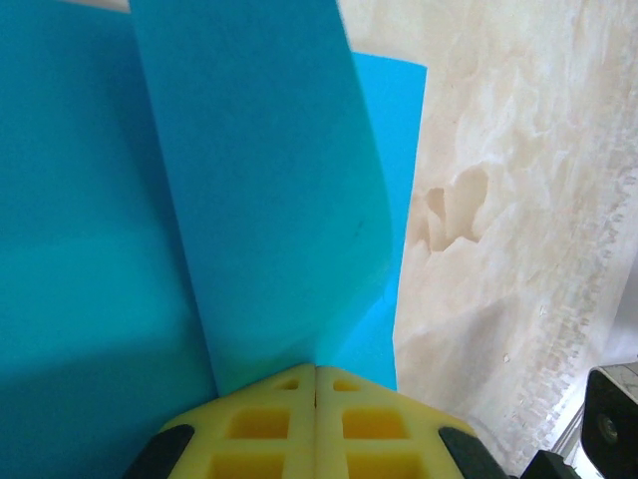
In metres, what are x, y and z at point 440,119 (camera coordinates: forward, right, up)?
(0.106, 0.035, 0.033)

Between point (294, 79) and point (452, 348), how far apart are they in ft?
0.42

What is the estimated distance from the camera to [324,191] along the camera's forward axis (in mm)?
77

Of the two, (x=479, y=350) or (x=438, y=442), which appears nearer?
(x=438, y=442)

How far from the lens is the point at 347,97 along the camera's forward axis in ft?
0.24

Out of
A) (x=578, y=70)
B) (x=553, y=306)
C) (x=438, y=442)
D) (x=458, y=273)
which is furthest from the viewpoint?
(x=553, y=306)

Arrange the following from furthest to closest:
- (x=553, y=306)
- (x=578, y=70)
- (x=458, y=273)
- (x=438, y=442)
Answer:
(x=553, y=306) > (x=578, y=70) > (x=458, y=273) > (x=438, y=442)

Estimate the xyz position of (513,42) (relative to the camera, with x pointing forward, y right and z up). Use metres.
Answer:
(0.124, 0.064, 0.064)

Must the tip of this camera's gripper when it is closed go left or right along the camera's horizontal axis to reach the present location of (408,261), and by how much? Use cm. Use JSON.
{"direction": "right", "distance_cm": 2.7}

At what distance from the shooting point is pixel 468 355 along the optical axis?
0.17m

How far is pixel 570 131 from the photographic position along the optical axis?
7.45 inches

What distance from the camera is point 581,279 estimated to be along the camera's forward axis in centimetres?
31.0

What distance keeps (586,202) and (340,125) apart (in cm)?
24.9

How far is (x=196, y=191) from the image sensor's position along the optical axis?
2.39 inches

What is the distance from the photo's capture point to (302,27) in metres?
0.06

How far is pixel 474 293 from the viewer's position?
6.10 inches

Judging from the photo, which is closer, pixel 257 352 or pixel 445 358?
pixel 257 352

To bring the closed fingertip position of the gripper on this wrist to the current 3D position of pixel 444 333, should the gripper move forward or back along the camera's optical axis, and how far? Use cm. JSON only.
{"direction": "forward", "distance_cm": 5.1}

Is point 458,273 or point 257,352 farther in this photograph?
point 458,273

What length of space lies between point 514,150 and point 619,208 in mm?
286

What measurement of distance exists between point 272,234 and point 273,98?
0.02 m

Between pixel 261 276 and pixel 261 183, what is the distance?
0.058 ft

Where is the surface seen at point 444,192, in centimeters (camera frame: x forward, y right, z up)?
(11.7, 3.9, 1.5)

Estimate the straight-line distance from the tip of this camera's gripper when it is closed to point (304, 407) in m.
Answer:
0.02

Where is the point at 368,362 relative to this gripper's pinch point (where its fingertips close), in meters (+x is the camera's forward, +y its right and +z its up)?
(0.015, 0.015, 0.001)

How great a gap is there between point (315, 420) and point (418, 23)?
8.7 centimetres

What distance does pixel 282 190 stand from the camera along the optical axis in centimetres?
7.1
